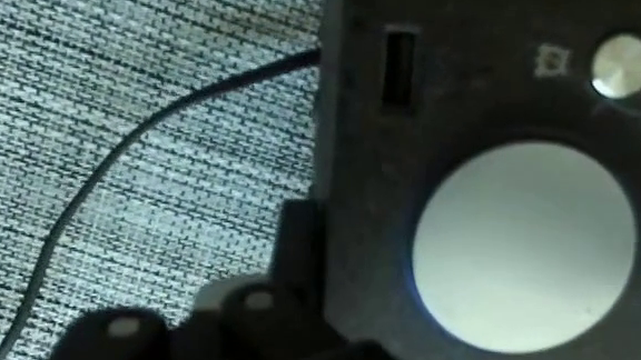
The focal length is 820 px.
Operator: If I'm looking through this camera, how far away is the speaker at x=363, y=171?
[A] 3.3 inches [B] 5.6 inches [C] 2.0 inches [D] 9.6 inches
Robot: [B]
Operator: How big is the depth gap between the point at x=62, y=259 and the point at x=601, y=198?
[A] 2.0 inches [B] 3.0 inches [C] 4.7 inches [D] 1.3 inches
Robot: [B]
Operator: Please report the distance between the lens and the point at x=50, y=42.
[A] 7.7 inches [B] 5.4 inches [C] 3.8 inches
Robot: [A]
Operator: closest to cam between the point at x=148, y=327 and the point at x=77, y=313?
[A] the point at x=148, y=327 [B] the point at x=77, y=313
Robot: [A]
